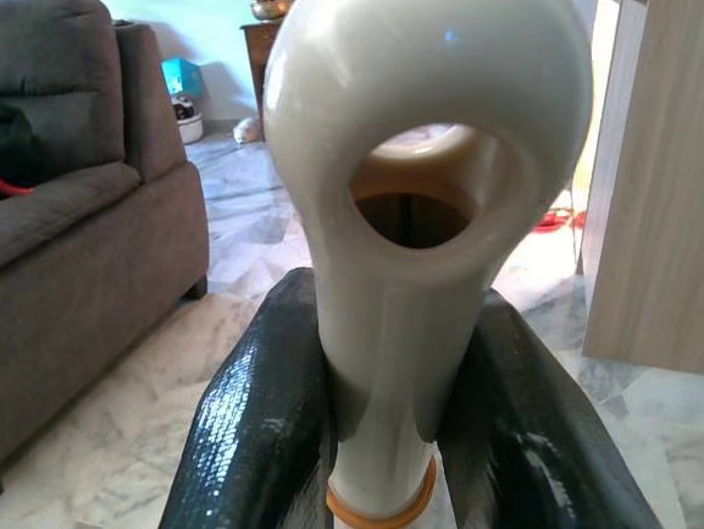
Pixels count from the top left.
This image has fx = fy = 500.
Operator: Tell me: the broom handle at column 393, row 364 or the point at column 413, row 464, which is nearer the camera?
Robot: broom handle at column 393, row 364
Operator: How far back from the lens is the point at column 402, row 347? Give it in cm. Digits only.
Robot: 6.2
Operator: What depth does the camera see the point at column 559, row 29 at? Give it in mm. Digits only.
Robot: 54
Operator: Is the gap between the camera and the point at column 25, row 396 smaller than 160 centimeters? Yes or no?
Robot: Yes
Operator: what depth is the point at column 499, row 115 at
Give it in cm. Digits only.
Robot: 5.8
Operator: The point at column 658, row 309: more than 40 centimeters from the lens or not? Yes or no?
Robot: Yes
